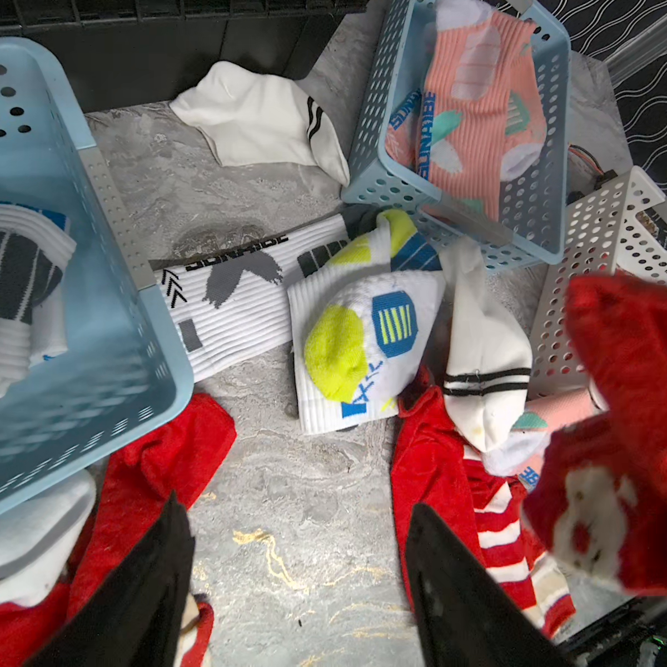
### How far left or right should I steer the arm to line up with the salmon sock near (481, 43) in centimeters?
Looks like 17.3 centimeters right.

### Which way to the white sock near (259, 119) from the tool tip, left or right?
Left, as far as I can tell.

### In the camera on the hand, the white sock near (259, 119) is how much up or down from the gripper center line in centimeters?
Moving 8.5 centimeters up aligns it.

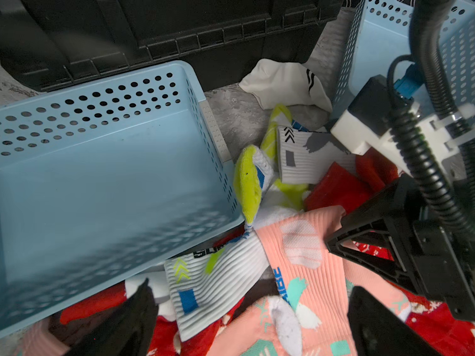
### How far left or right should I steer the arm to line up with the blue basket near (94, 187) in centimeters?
Looks like 21.8 centimeters left.

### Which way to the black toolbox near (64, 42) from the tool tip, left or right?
Left, as far as I can tell.

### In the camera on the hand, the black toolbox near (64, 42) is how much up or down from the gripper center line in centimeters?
Moving 10.6 centimeters up aligns it.

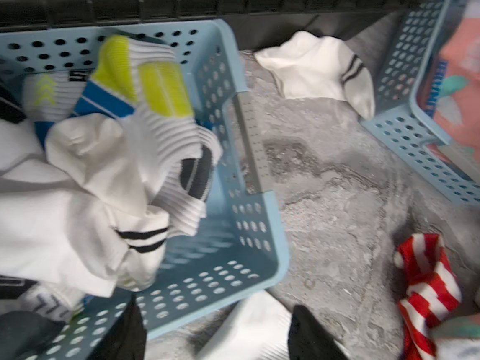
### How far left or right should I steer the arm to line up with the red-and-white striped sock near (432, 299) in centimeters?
Looks like 23.9 centimeters right.

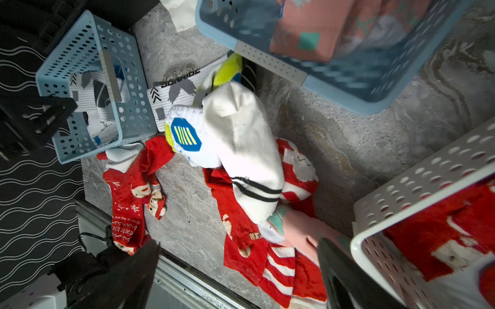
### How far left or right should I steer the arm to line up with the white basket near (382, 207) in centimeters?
Looks like 14.0 centimeters right.

